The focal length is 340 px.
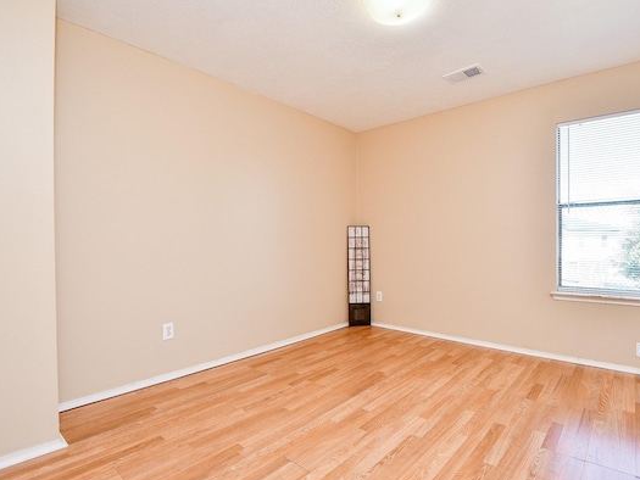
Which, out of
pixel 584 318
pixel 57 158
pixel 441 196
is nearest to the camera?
pixel 57 158

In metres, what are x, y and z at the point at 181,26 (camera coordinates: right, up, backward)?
(-0.91, 1.42, -2.33)

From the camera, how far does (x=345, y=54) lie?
2603 millimetres

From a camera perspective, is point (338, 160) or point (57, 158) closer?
point (57, 158)

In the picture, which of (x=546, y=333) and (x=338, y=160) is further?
(x=338, y=160)

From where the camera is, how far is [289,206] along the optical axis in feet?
12.1

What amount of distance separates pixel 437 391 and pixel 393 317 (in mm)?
1785

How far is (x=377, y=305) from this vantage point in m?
4.36

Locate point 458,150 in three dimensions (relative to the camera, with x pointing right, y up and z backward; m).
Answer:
(1.51, 0.97, -3.57)

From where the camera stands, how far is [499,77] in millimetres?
2873

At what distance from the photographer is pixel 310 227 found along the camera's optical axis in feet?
12.9

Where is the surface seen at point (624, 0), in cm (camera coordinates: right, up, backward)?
(181, 142, -189)

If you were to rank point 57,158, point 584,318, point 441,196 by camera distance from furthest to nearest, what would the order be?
point 441,196, point 584,318, point 57,158

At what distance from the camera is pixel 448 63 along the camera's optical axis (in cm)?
268

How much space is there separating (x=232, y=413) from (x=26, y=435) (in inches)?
39.2

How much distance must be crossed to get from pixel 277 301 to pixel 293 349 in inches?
19.9

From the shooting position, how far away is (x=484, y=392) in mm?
2352

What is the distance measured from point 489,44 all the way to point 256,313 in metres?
2.98

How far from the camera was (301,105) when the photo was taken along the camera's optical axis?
3635 millimetres

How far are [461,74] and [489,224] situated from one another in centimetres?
146

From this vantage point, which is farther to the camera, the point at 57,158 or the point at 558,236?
the point at 558,236

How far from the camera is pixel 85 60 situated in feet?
7.85

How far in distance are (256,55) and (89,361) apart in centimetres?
248
